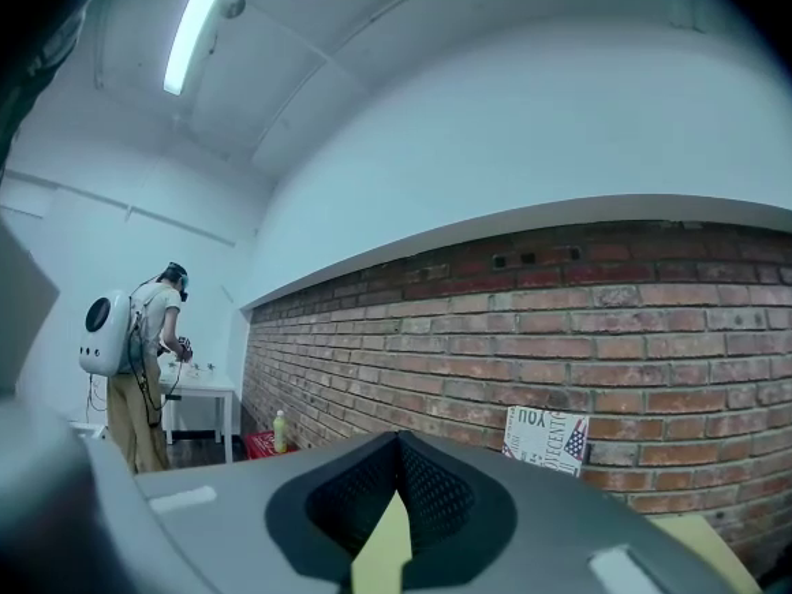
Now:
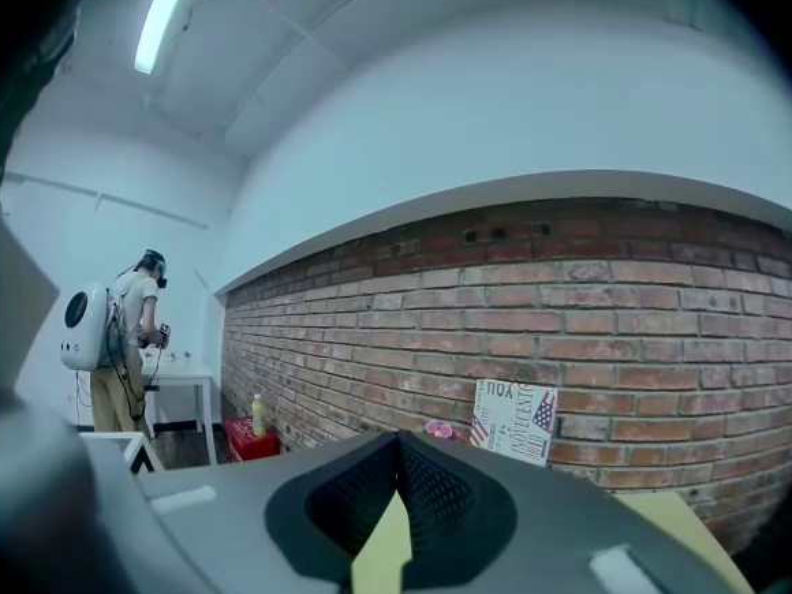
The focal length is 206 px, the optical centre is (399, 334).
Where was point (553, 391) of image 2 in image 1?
[585, 419]
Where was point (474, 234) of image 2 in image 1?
[503, 259]
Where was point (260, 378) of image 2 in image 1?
[282, 395]
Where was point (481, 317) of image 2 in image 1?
[511, 343]
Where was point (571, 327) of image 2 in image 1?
[602, 353]
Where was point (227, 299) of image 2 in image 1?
[252, 315]
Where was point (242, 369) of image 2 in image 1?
[265, 384]
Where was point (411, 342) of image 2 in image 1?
[440, 366]
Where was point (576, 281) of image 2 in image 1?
[606, 307]
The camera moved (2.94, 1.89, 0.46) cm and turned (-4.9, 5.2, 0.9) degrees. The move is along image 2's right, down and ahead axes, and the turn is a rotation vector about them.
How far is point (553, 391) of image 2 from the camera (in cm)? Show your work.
In image 1: (585, 419)
Lens distortion: too large to triangulate
Estimated depth ≈ 31.6 cm
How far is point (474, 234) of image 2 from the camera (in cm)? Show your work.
In image 1: (503, 259)
Lens distortion: too large to triangulate
Estimated depth ≈ 50.0 cm
